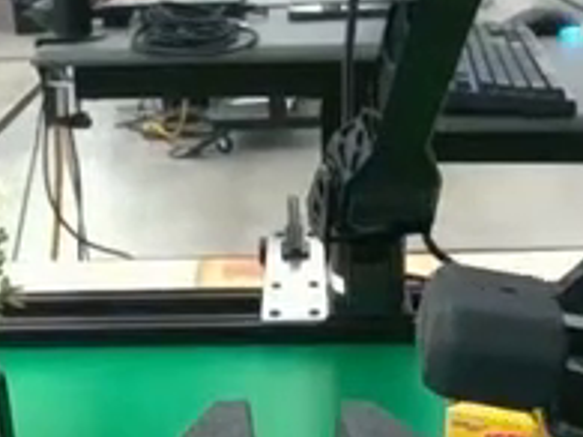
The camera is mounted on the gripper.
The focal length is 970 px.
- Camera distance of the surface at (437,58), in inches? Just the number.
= 22.7
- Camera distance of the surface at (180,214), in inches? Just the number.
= 130.1
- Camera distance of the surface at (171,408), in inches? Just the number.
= 25.6
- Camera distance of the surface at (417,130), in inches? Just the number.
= 24.8
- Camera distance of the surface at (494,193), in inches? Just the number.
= 124.3
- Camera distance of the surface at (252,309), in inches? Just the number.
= 30.8
